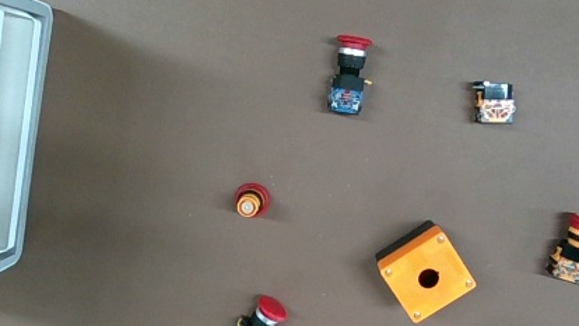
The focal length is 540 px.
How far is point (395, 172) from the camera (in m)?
0.608
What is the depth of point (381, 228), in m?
0.622
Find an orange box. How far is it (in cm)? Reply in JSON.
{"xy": [421, 265], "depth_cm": 56.6}
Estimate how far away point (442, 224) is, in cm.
62.2
